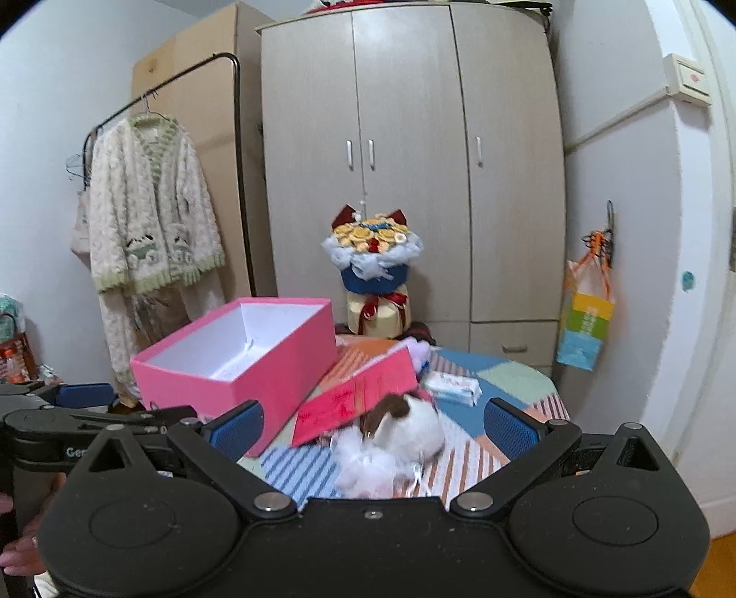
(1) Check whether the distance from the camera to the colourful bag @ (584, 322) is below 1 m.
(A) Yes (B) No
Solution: (A)
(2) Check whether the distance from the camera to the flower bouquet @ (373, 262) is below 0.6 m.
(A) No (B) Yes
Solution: (A)
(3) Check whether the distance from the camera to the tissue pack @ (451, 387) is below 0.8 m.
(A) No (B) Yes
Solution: (B)
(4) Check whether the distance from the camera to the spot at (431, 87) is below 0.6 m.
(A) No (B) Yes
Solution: (A)
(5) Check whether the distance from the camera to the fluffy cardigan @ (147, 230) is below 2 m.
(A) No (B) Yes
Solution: (B)
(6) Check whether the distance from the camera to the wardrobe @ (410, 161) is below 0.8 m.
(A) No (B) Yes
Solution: (A)
